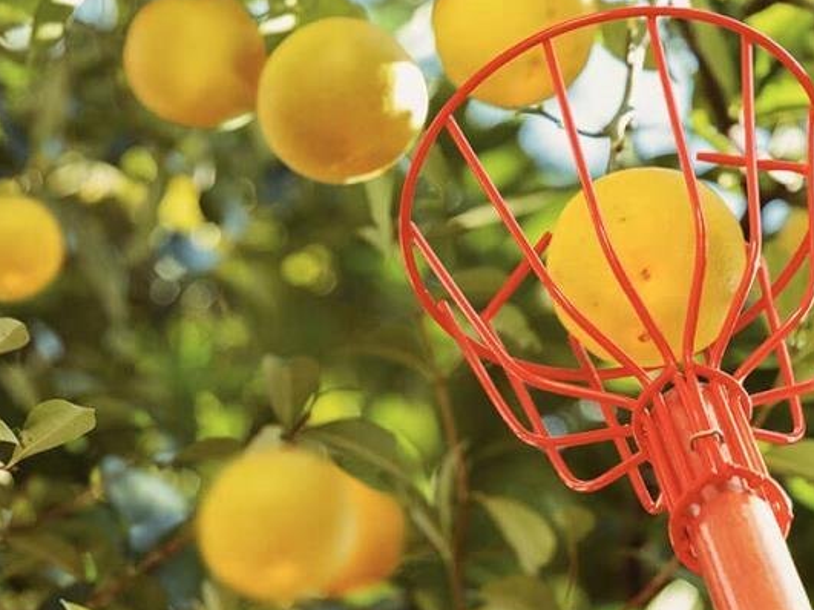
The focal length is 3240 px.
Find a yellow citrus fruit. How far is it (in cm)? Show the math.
Pixel: (646, 262)
Opposite edges: (572, 334), (715, 192)
Size in the image = sqrt((715 - 572)^2 + (334 - 192)^2) = 202 px
Actual size: about 6.7 cm
Depth = focal length * actual size / size in the image = 3240 * 6.7 / 202 = 107.5 cm
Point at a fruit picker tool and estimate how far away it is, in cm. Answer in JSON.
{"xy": [710, 466], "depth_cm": 97.5}
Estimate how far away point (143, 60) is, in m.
1.465
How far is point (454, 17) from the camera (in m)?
1.398
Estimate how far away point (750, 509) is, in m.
0.959
